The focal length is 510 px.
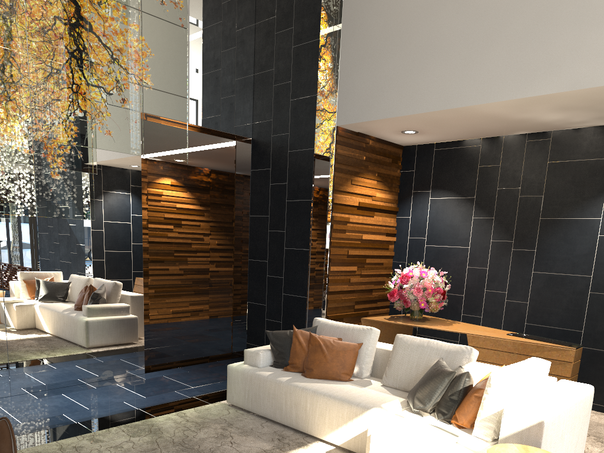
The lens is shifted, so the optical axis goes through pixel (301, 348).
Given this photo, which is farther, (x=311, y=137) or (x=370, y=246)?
(x=370, y=246)

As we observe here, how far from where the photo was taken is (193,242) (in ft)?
30.9

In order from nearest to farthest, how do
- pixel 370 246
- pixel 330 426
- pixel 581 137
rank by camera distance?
pixel 330 426
pixel 581 137
pixel 370 246

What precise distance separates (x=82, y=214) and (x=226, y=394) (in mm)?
2147

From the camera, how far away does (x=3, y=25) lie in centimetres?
351

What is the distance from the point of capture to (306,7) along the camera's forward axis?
5546mm

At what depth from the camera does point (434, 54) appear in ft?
15.2

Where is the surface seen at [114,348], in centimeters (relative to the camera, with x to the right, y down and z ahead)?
(-203, 0, 552)

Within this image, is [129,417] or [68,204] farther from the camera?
[129,417]

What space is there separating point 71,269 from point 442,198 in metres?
4.23

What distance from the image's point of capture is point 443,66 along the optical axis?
4.58m

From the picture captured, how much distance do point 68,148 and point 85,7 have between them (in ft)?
3.47

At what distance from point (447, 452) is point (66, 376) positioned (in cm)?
394

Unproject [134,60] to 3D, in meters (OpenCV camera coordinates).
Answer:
(-1.39, -2.38, 4.20)

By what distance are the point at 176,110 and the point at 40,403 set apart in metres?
2.94

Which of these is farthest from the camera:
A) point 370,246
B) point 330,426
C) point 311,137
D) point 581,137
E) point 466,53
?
point 370,246

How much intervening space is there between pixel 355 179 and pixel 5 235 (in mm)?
3626

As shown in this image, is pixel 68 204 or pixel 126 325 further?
pixel 126 325

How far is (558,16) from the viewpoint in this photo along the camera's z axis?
391 centimetres

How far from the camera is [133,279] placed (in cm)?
553

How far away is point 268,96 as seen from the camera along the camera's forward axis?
20.0ft

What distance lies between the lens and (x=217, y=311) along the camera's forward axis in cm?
1013

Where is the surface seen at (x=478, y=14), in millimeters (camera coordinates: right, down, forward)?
(1494, -2836, 4315)
